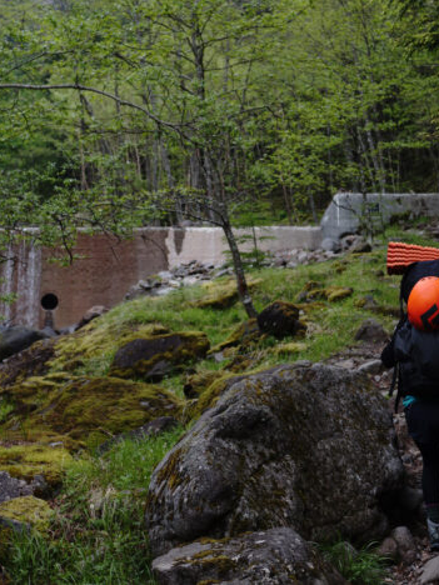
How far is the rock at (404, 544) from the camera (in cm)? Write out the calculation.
Endpoints: (398, 526), (412, 560)
Actual size ≈ 22.8 cm
Size in pixels = sqrt((412 - 398)^2 + (560 - 526)^2) = 37 px
Focal length ≈ 620 px
Depth = focal length * actual size / size in pixels = 620 * 22.8 / 37 = 382.1 cm
